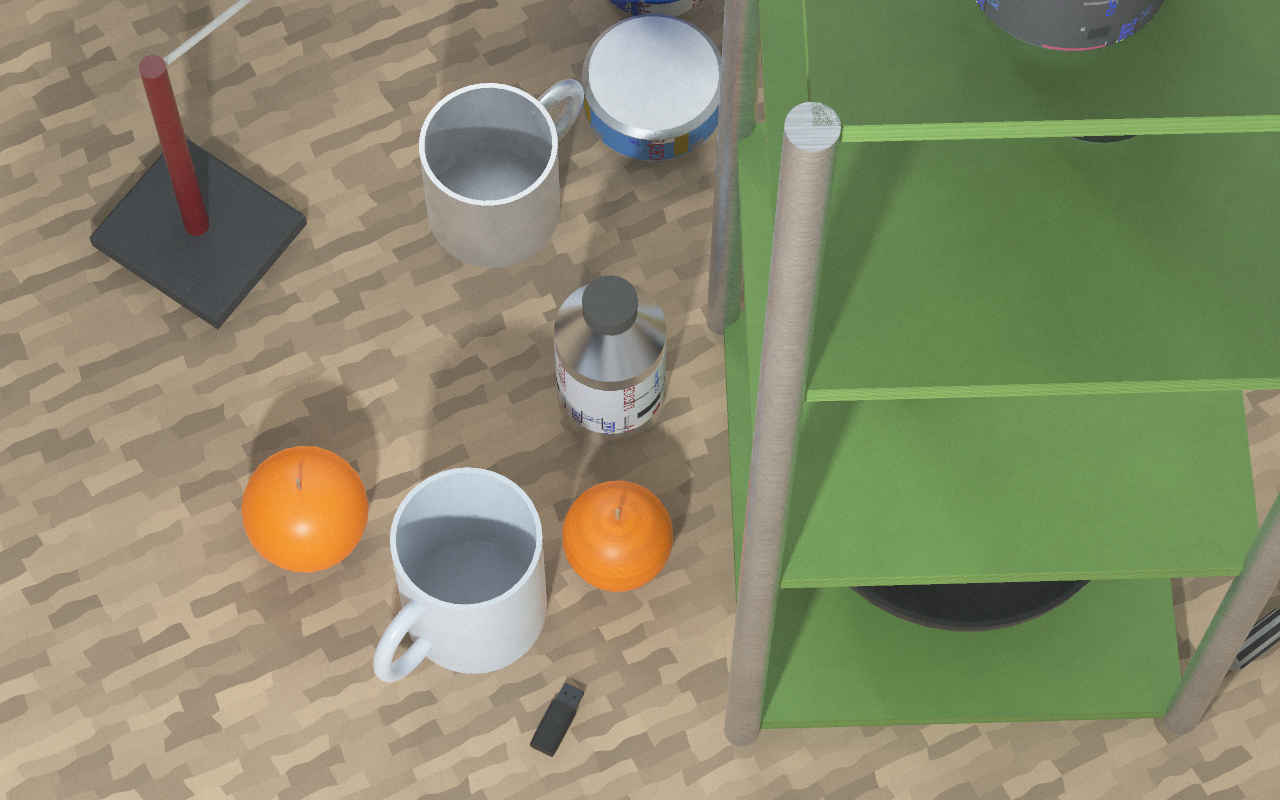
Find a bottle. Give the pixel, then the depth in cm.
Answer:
[610,360], 166.7 cm

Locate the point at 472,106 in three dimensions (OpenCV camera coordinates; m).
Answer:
(-0.097, -0.169, 1.773)

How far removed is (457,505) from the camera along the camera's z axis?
1675 mm

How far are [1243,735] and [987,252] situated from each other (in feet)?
1.656

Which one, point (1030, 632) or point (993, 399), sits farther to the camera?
point (1030, 632)

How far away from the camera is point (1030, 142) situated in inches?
51.50

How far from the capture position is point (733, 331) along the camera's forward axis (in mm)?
1770

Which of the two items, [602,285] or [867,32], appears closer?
[867,32]

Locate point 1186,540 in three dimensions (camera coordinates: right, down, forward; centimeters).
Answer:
(26.3, 6.8, 147.8)

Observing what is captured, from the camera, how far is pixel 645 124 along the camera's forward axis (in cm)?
179.7

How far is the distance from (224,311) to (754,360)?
0.394 meters

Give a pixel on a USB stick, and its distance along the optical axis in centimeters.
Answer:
(557, 720), 168.0 centimeters

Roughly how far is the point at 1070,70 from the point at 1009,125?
30 mm

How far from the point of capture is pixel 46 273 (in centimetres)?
179.6

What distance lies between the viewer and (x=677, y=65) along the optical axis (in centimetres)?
181.3

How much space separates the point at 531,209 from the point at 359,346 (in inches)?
5.13

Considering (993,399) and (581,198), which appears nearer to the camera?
(993,399)

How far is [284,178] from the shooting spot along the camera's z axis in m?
1.821

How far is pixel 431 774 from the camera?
1.676 metres
